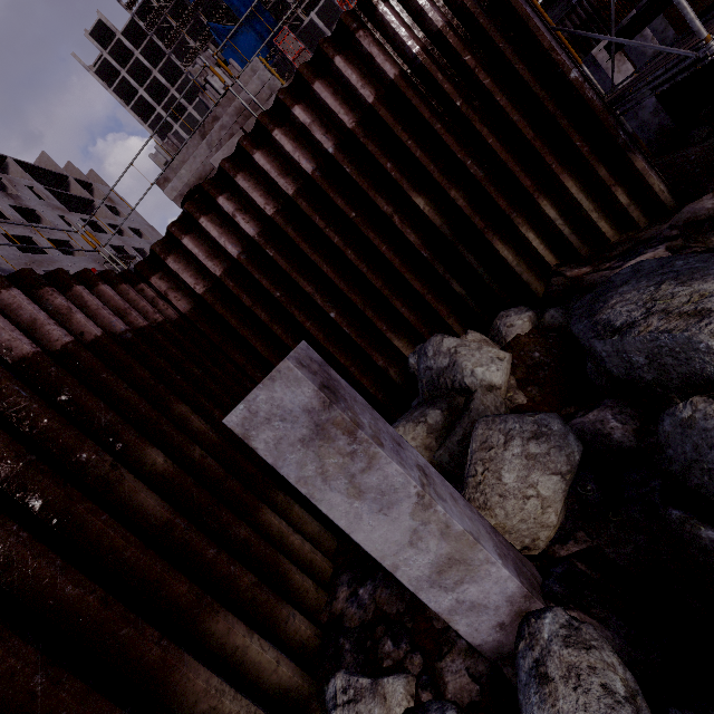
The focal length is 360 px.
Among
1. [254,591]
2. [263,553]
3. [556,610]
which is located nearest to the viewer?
[556,610]

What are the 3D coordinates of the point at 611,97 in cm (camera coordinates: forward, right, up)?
(707, 505, 513)

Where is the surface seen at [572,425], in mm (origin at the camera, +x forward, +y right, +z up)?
(4008, 2423, -770)

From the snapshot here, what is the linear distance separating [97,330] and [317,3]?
82.9m

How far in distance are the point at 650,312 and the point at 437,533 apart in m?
3.11

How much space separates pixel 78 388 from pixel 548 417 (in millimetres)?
4858

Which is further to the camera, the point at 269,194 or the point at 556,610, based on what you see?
the point at 269,194

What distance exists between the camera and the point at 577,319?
443cm

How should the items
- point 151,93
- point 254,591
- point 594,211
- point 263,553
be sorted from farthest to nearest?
point 151,93 → point 594,211 → point 263,553 → point 254,591

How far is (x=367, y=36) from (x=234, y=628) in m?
8.20

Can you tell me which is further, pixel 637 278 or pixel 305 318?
pixel 305 318

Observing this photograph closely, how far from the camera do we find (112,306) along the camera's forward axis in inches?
221

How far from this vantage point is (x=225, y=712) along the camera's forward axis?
2854 mm

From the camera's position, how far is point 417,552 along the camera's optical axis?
2.48 m

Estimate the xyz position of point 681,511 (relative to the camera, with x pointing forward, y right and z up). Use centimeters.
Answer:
(283, 257, -122)

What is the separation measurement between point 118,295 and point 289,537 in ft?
15.9

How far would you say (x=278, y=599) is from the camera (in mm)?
3939

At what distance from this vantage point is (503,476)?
125 inches

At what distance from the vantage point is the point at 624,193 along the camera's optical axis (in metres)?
6.14

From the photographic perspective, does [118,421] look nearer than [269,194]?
Yes

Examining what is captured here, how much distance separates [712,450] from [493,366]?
7.16 ft

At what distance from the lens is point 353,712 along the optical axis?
283 cm

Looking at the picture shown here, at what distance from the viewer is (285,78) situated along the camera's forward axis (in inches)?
2248
